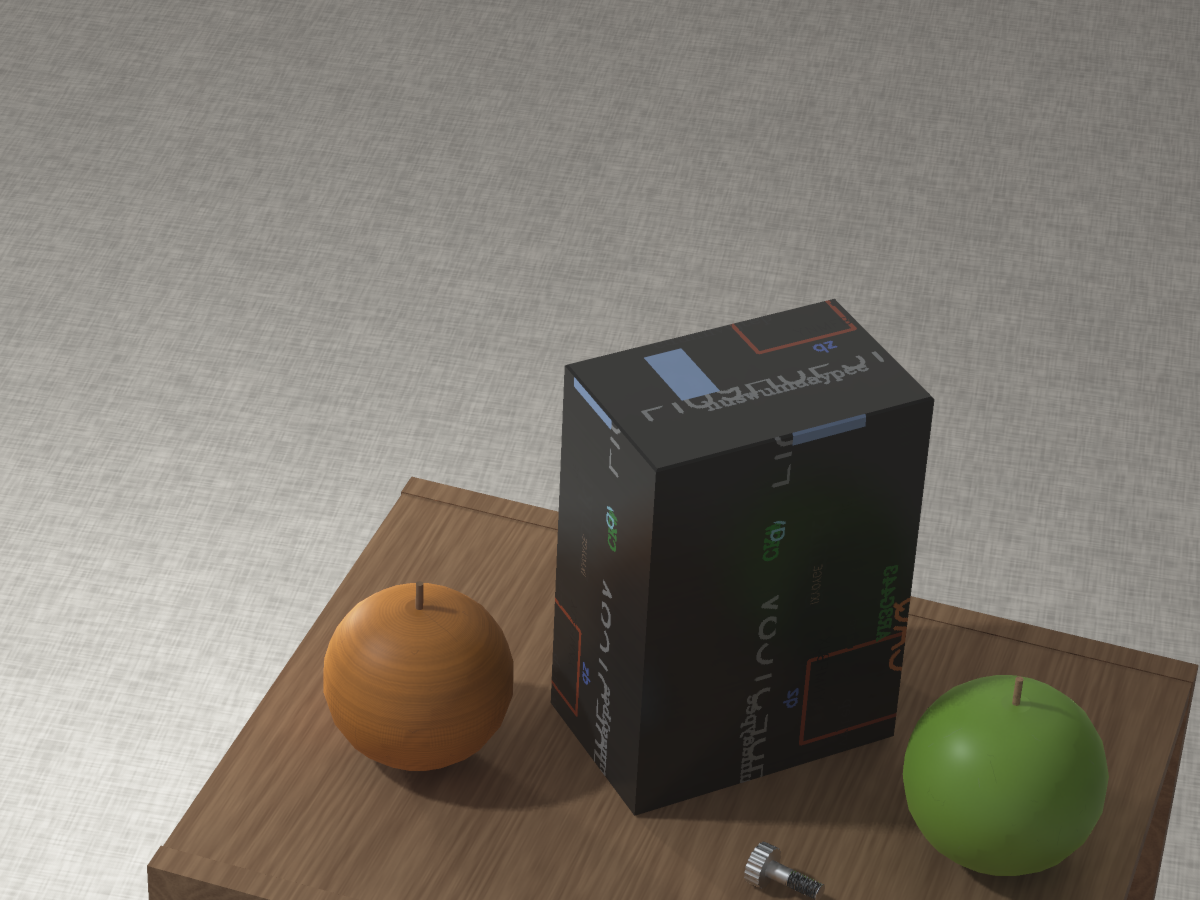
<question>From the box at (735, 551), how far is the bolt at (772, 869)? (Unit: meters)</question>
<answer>0.11 meters</answer>
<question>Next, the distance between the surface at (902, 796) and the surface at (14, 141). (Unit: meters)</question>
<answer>1.47 meters</answer>
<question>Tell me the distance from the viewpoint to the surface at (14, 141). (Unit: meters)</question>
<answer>2.44 meters</answer>
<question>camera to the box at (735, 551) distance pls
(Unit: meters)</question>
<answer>1.05 meters</answer>
